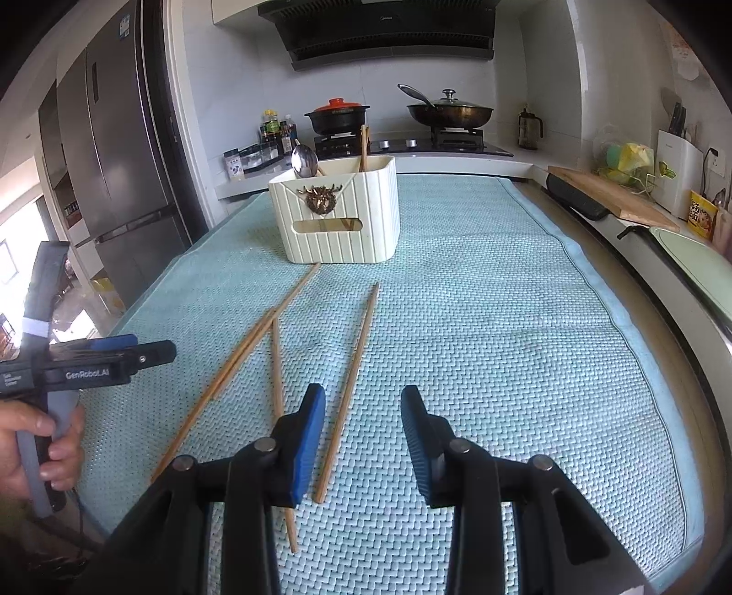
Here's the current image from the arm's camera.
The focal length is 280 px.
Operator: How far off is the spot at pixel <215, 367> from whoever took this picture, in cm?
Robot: 25.9 cm
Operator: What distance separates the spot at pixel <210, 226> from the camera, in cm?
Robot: 84.1 cm
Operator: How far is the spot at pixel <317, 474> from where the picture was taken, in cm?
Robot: 16.9 cm
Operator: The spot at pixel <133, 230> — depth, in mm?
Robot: 898 mm
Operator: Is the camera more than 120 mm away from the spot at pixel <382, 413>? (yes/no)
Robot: yes
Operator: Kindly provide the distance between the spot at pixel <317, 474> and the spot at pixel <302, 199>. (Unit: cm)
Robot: 30.1 cm
